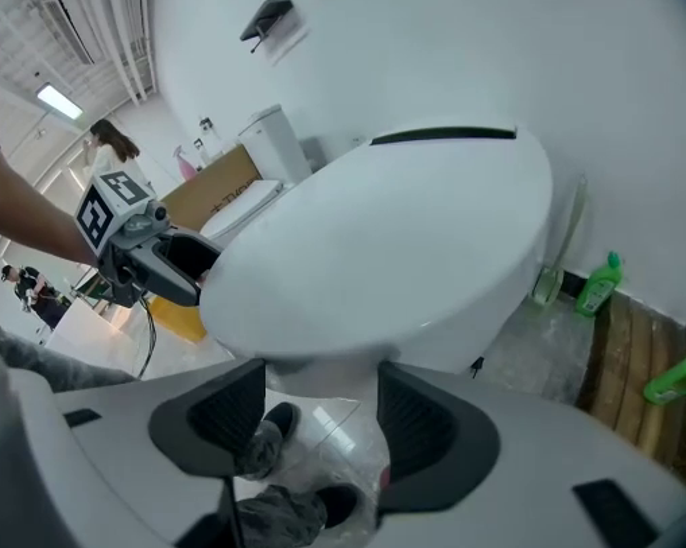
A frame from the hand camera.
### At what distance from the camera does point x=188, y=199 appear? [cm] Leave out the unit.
84.6

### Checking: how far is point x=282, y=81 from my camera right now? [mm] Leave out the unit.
693

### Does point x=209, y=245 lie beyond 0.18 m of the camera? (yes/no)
yes

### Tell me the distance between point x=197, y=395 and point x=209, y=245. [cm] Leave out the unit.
25.0

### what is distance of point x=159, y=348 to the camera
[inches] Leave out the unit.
40.8

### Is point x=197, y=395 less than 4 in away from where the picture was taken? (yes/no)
yes

